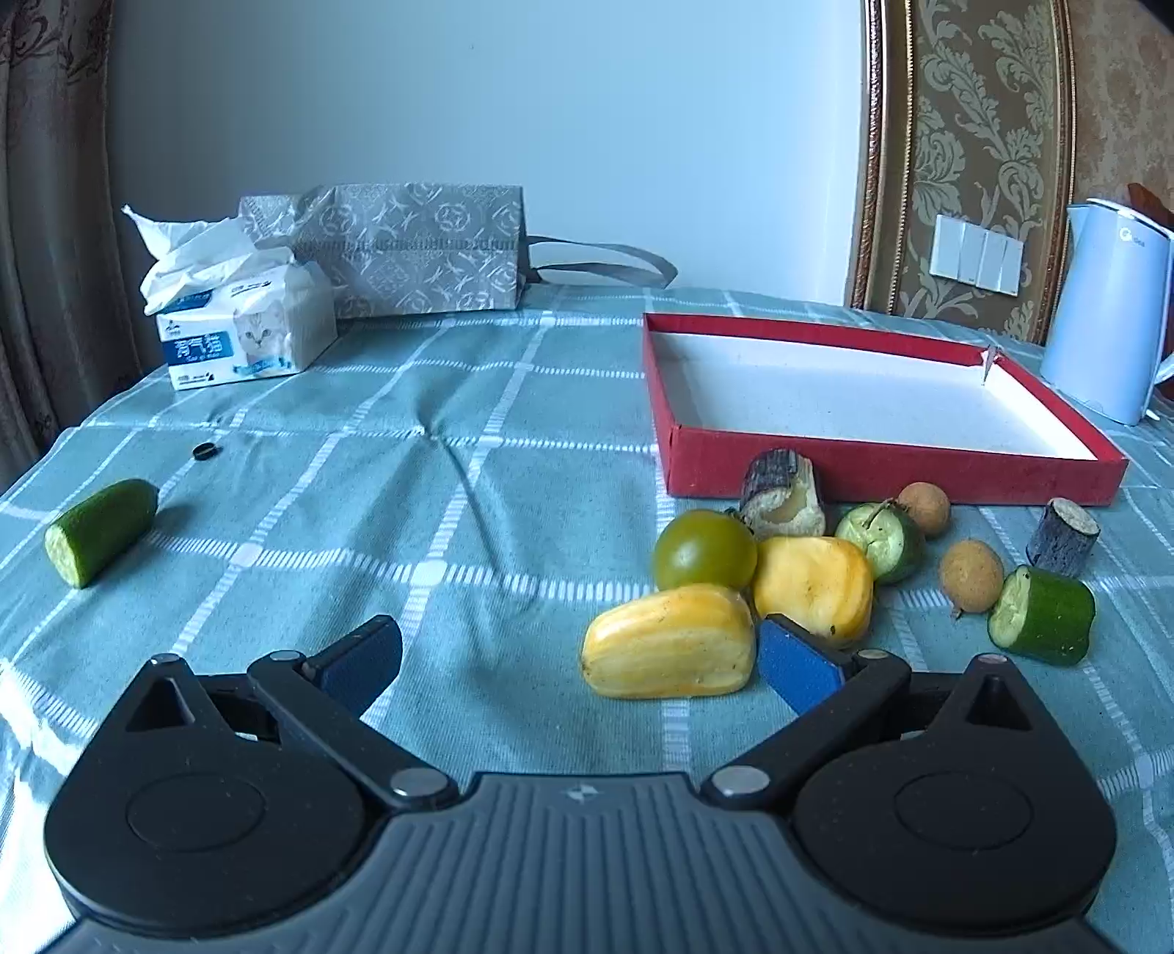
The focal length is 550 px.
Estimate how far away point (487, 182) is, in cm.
67.2
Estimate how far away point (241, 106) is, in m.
0.589
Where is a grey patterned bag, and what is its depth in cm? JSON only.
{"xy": [417, 246], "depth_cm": 45.2}
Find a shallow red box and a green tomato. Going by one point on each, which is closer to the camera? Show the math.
Shallow red box: at (886, 412), depth ≈ 32.3 cm
Green tomato: at (703, 544), depth ≈ 17.4 cm
Comparison: 17.4 < 32.3
Closer: green tomato
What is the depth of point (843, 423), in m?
0.305
